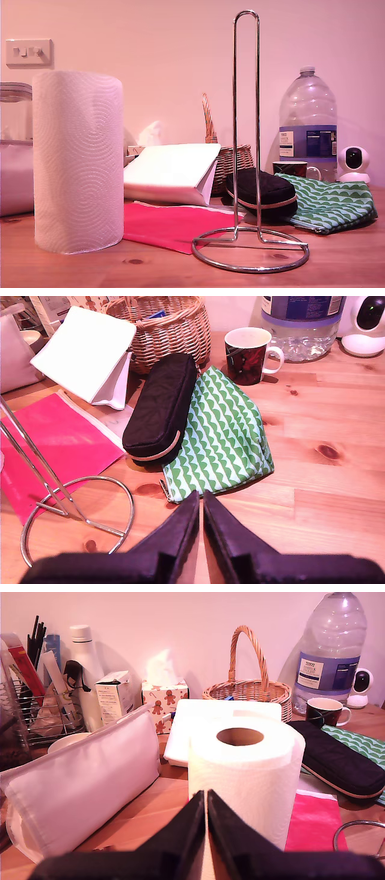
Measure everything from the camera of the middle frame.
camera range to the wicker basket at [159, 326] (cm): 47.6
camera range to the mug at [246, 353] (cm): 46.3
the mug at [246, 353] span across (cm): 9.6
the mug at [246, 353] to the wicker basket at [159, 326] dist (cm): 15.8
